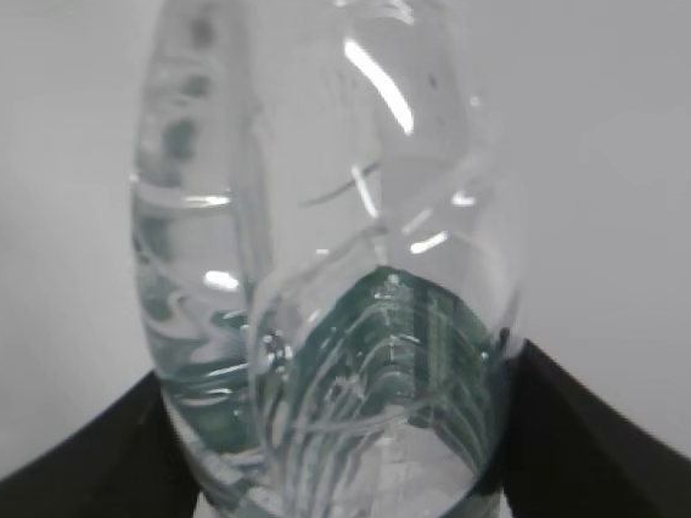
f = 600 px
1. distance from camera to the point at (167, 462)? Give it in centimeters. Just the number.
9.4
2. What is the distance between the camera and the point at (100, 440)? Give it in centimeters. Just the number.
8.3
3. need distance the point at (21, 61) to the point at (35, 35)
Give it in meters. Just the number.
0.014
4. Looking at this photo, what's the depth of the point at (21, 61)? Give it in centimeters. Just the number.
24.1
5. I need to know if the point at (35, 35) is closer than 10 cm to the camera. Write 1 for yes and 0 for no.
0
